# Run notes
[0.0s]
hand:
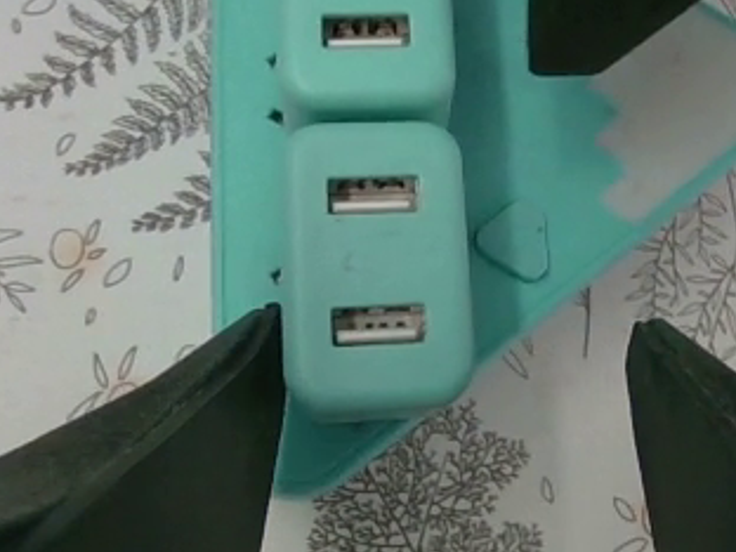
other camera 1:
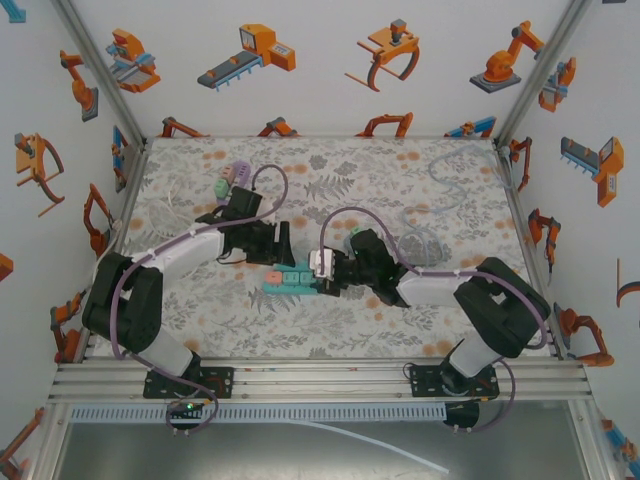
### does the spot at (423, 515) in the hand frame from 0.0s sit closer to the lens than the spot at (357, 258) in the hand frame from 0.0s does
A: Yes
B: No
B

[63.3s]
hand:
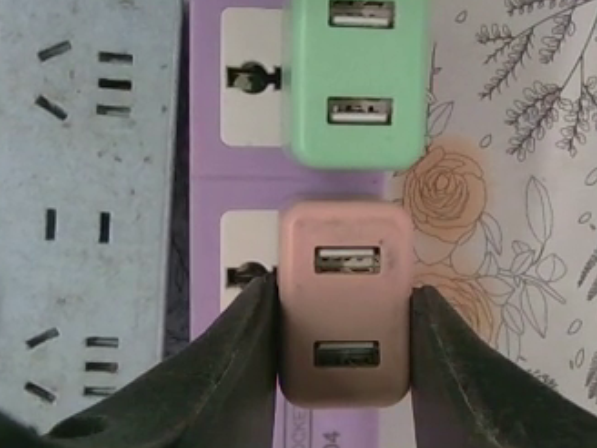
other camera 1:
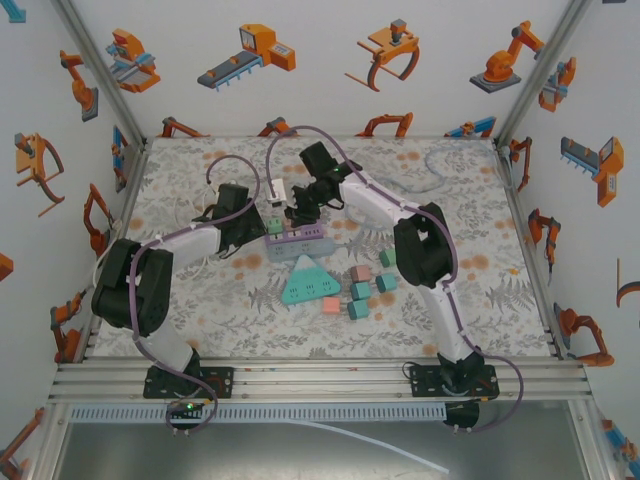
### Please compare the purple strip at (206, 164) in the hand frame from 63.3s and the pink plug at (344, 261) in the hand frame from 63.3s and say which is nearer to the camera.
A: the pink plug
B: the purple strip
A

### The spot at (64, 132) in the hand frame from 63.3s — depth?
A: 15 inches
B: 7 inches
B

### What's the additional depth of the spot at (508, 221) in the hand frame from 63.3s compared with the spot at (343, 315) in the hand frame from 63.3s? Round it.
3 inches

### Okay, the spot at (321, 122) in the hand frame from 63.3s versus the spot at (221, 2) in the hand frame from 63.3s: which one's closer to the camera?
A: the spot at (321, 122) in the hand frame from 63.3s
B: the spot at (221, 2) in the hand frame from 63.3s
A

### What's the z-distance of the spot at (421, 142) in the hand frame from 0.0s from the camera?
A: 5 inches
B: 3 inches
A

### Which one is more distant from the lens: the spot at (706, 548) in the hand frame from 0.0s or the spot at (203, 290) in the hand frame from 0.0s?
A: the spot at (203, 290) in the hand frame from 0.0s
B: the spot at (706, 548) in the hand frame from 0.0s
A

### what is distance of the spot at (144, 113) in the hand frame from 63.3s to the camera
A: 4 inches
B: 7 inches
B

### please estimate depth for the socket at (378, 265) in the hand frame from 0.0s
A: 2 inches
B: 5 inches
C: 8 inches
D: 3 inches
B

